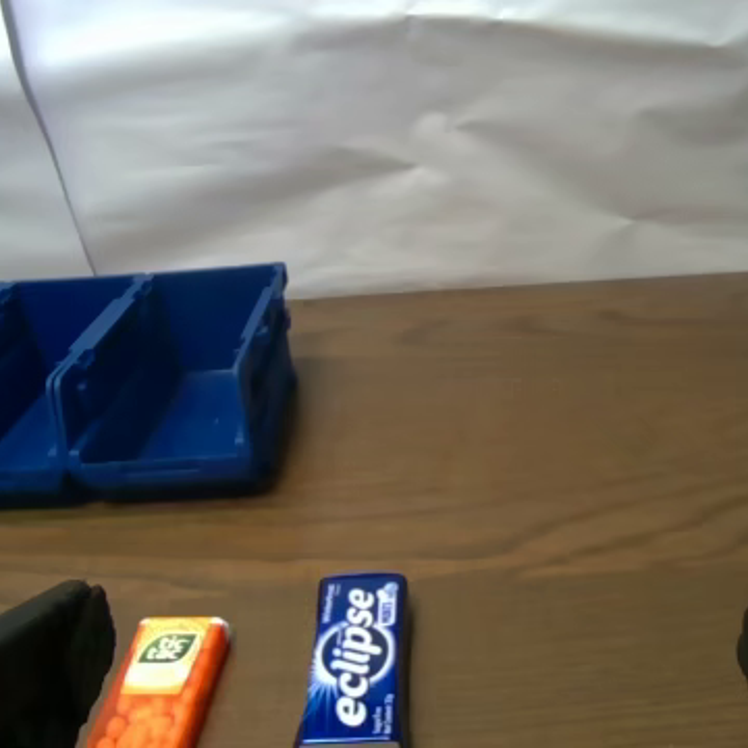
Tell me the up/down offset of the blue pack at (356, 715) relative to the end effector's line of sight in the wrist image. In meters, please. down: 0.145 m
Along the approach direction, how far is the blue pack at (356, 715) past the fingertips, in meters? 0.081 m
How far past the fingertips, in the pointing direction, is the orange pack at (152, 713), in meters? 0.088 m
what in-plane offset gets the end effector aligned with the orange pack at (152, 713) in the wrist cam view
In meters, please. left: 0.106 m and down: 0.155 m
